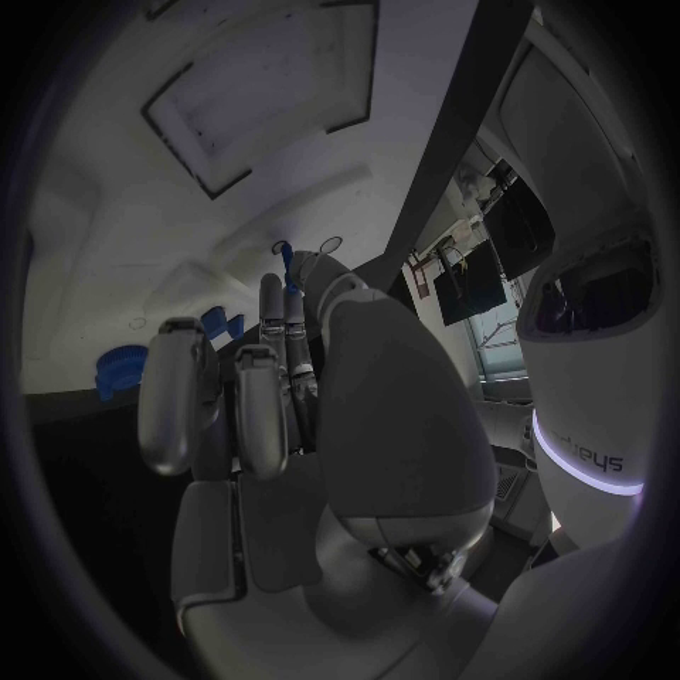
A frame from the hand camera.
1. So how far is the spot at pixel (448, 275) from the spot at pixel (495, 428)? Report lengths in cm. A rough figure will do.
113 centimeters.
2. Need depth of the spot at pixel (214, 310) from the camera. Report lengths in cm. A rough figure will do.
15 centimeters.
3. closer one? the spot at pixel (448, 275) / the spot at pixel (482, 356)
The spot at pixel (448, 275).
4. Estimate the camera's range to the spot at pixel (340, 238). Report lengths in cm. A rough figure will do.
16 centimeters.
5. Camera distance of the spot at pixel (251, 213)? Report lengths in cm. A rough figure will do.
9 centimeters.
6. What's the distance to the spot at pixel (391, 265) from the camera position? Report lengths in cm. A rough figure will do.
35 centimeters.
